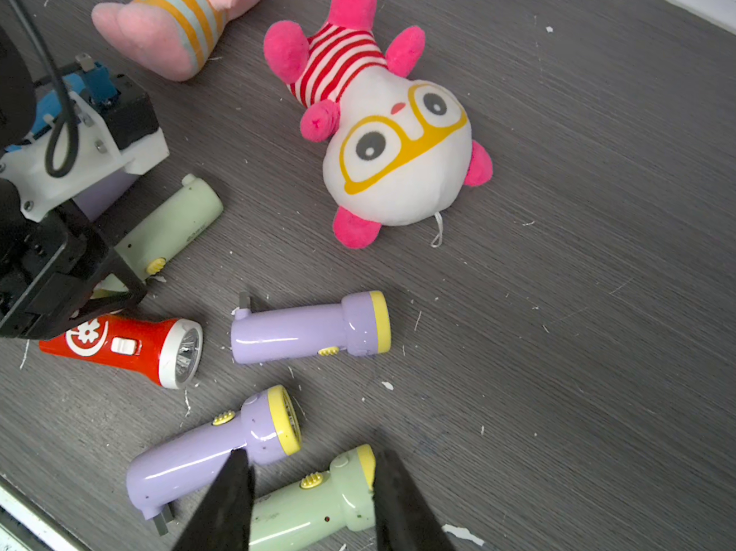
1. Find the left/right offset of the striped doll at <402, 158> relative to the tips of the gripper. Reply in plain English.
Measured left/right from the fingertips, the striped doll at <402, 158> sits 55 mm to the right.
2. How far in the gripper's pointing direction does the striped doll at <402, 158> lie beyond the fingertips? Reply in plain English.
To be level with the striped doll at <402, 158>, the gripper must still advance 202 mm.
3. Does the purple flashlight at <324, 329> lie closer than 340 mm to the tips of the claw?
yes
